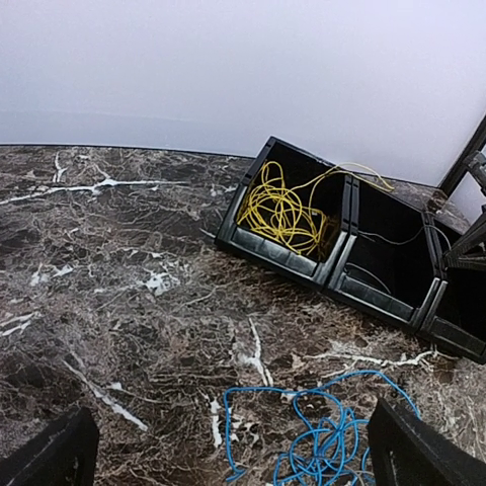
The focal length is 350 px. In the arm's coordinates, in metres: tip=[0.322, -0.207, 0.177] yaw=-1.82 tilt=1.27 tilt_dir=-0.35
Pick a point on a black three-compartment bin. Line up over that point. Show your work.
Black three-compartment bin: pixel (382, 299)
Spot straight below the gripper: below the picture
Gap right in the picture ≈ 0.201 m
Gap up in the picture ≈ 0.178 m
Picture right, in the arm's axes = (cos(yaw), sin(yaw)) = (cos(-1.82), sin(-1.82)) = (-0.247, -0.969)
Picture up, in the arm's axes = (-sin(yaw), cos(yaw)) = (0.969, -0.247)
Move = gap right × picture right + gap up × picture up = 0.201 × (-0.247, -0.969) + 0.178 × (0.969, -0.247) = (0.123, -0.239) m
Target = tip + move = (0.322, -0.207) + (0.123, -0.239) = (0.445, -0.446) m
Length of the move = √(0.123² + (-0.239)²) = 0.269 m
Lined up before the move (within 0.02 m)? 0.269 ≥ 0.02, so no
